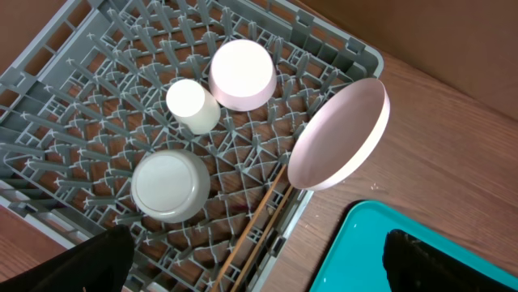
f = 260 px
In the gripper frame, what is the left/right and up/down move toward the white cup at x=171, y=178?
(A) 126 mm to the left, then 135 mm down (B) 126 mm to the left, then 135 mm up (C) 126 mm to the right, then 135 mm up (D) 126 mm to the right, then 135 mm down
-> A
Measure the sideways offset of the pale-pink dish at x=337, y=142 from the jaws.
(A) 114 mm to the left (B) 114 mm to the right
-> B
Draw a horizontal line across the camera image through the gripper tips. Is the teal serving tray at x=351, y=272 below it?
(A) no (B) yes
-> B
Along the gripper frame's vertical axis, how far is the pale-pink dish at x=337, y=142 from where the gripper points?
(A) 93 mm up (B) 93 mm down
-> B
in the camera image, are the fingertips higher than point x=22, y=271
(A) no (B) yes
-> B
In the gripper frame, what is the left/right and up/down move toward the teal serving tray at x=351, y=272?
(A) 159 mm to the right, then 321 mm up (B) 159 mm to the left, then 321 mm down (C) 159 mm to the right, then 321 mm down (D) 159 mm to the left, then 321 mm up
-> C
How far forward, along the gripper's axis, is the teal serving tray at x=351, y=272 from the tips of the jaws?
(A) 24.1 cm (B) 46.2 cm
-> A
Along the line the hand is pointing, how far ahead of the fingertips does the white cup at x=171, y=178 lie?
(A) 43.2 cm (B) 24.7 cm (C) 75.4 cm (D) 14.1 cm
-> B
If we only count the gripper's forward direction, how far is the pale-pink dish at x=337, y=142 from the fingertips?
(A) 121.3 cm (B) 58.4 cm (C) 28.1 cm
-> C
